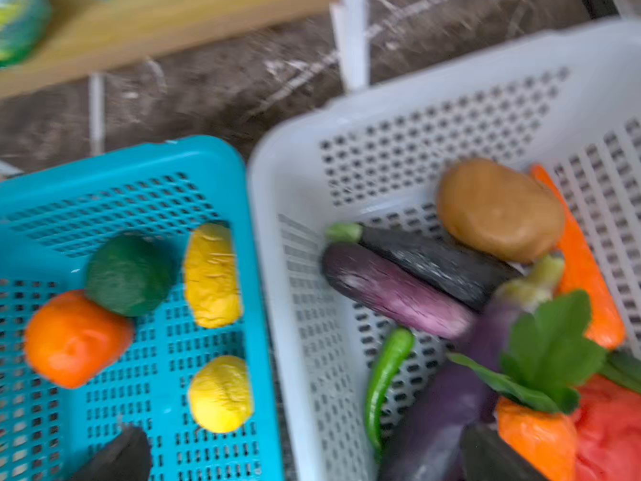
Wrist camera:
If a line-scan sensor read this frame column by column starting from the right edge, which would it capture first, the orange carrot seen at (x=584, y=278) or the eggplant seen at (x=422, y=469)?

the orange carrot

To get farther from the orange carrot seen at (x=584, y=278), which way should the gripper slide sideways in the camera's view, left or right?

left

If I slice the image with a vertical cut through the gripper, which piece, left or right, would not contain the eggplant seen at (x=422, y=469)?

left

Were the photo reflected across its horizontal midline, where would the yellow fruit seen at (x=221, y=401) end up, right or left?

left

